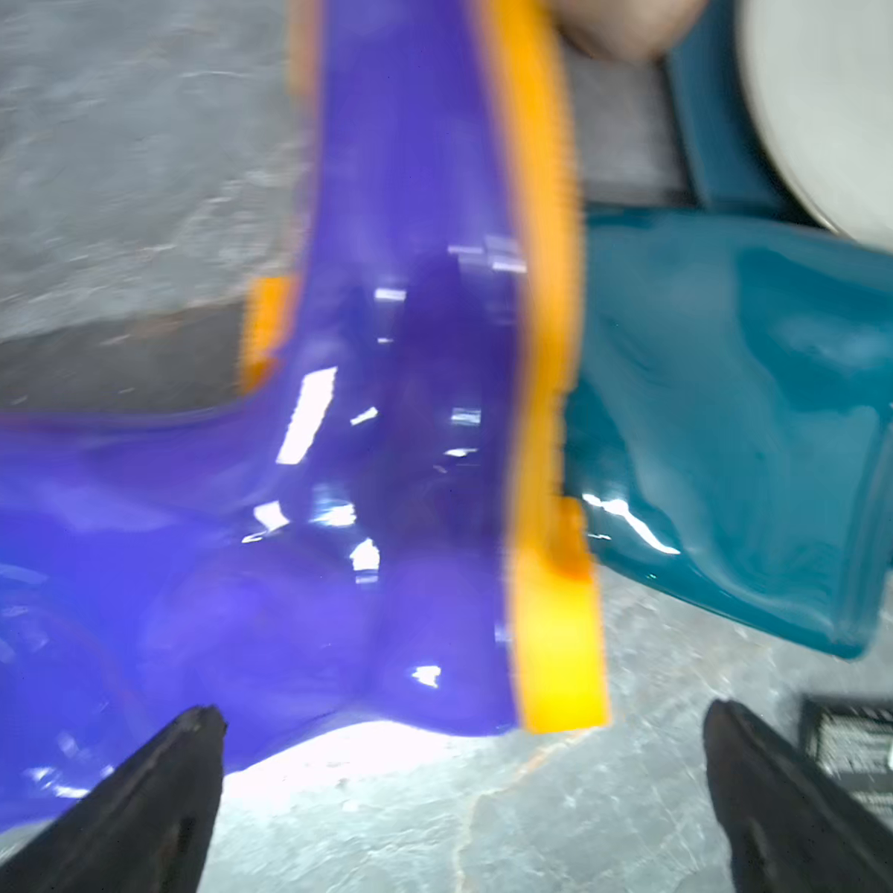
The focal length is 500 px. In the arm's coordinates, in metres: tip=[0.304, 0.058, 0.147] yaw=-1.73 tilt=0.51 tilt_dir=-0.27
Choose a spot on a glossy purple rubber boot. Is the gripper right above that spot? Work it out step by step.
Glossy purple rubber boot: pixel (61, 556)
Going straight down, the gripper lands at: (455, 619)
Error right in the picture ≈ -0.138 m
Error up in the picture ≈ 0.015 m
Picture right, in the arm's axes = (cos(yaw), sin(yaw)) = (cos(-1.73), sin(-1.73)) = (-0.159, -0.987)
Picture up, in the arm's axes = (-sin(yaw), cos(yaw)) = (0.987, -0.159)
Move = error right × picture right + error up × picture up = -0.138 × (-0.159, -0.987) + 0.015 × (0.987, -0.159) = (0.037, 0.134) m
Goal = tip + move = (0.304, 0.058) + (0.037, 0.134) = (0.341, 0.192) m
Distance to move = √(0.037² + 0.134²) = 0.139 m
Lined up (within 0.02 m)? 0.139 ≥ 0.02, so no
